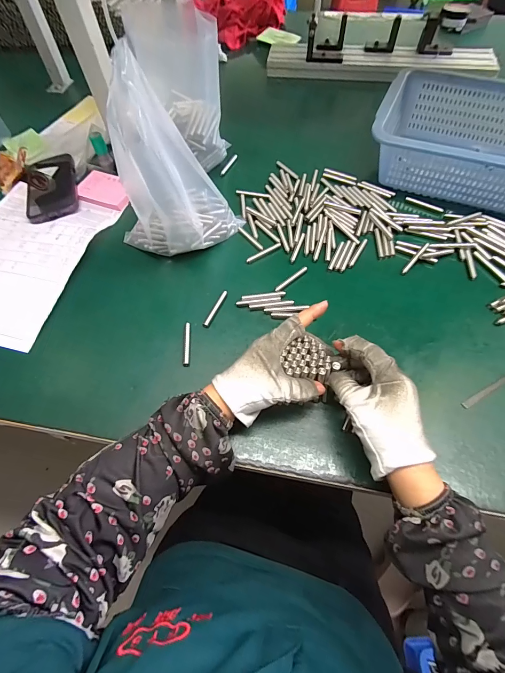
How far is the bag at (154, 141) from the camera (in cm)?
42.2
